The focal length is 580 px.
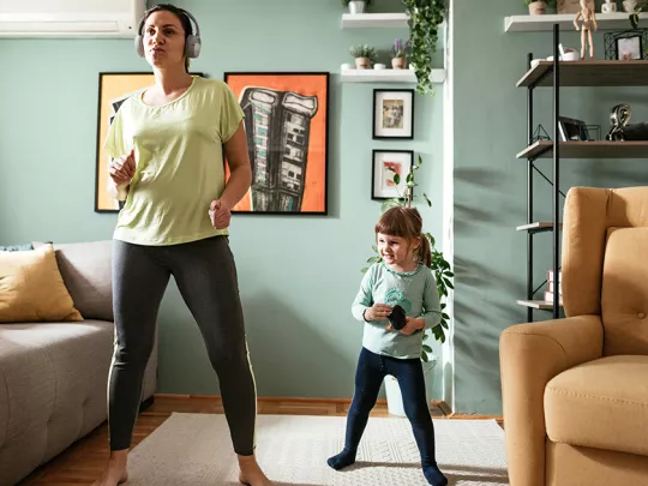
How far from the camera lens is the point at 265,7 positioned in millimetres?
3127

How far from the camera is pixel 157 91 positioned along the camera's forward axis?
1.63 metres

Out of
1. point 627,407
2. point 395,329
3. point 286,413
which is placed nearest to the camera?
point 627,407

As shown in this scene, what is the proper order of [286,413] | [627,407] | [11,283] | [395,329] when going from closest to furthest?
[627,407], [395,329], [11,283], [286,413]

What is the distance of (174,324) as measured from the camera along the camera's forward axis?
3035 millimetres

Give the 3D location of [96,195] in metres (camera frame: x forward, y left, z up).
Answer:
(3.06, 1.22, 0.26)

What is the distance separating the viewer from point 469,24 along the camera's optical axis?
114 inches

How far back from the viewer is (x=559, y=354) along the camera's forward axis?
152cm

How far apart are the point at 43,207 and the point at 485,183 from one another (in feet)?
7.58

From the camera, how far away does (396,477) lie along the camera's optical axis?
1.82 m

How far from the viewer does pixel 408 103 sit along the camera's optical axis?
3086mm

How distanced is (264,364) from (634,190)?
73.6 inches

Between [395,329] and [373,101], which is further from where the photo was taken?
[373,101]

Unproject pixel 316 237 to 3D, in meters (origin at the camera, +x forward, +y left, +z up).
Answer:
(3.06, 0.04, 0.03)

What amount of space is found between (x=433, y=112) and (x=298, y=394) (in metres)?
1.64

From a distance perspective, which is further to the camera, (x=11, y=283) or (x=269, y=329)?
(x=269, y=329)

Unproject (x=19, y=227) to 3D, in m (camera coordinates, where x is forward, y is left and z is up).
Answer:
(3.08, 1.66, 0.08)

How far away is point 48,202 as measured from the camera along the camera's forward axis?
10.1ft

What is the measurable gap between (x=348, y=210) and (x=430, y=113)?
0.67 metres

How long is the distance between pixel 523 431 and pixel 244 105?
2213 millimetres

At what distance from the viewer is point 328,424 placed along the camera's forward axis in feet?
8.09

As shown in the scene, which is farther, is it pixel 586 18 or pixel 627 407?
pixel 586 18

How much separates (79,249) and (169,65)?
1342 mm
